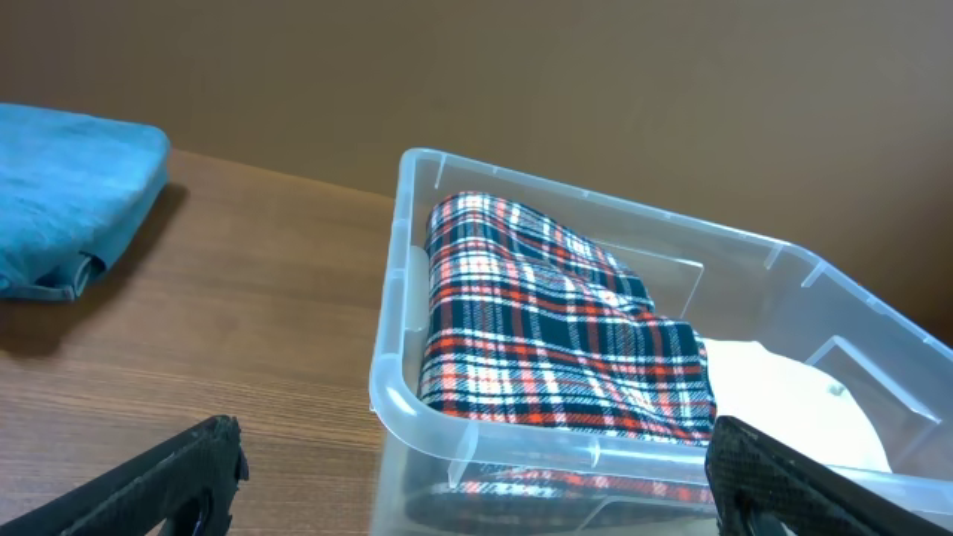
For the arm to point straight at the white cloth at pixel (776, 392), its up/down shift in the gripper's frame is 16 cm down.
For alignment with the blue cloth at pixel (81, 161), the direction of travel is left.
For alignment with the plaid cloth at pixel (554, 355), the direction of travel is right.
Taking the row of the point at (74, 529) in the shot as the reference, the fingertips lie above it.
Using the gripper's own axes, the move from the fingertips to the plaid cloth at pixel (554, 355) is 4 cm to the right, 8 cm down and 13 cm forward.
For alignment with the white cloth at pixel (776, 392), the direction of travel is right.
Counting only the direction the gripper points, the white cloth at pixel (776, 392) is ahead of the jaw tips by 20 cm.
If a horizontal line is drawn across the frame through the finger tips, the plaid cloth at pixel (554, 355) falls above it.
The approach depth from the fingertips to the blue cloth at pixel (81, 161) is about 31 cm.
